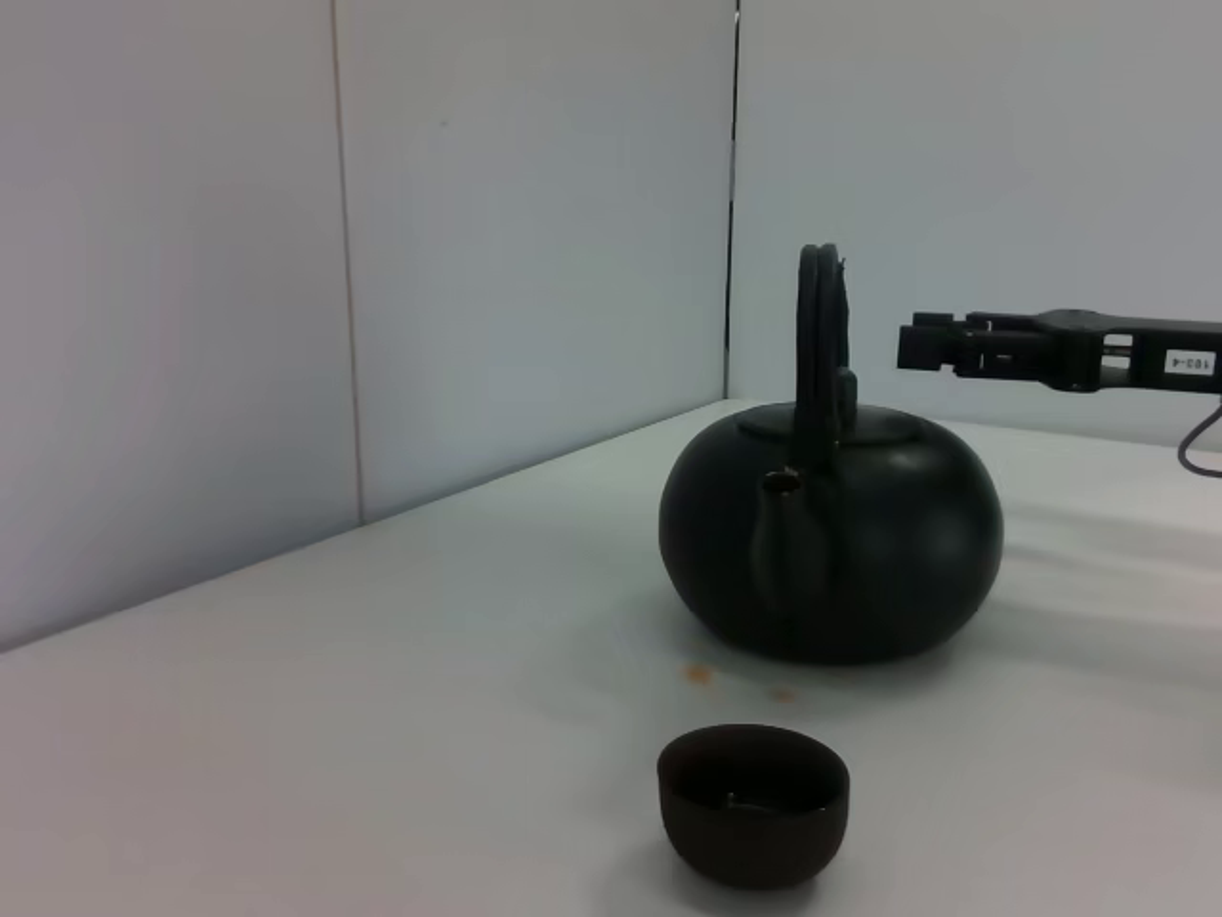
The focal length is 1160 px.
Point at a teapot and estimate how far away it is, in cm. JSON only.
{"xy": [829, 526], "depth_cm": 41.5}
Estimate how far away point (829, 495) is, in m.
0.418
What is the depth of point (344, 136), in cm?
59.1
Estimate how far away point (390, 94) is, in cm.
61.2
